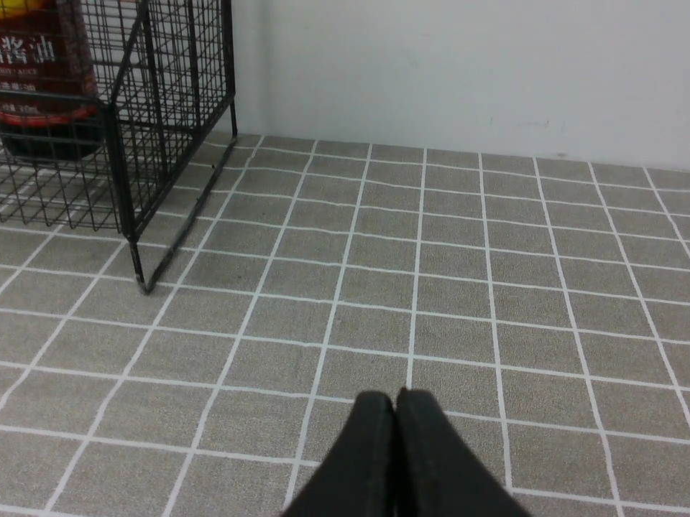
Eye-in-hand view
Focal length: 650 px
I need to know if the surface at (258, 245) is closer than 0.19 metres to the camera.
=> no
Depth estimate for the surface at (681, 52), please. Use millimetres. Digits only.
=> 528
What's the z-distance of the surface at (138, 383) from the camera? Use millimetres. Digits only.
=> 338
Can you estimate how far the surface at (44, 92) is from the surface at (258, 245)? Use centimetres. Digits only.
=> 16.0
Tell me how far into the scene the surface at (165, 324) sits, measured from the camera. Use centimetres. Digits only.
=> 37.6
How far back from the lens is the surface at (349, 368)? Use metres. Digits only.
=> 0.352
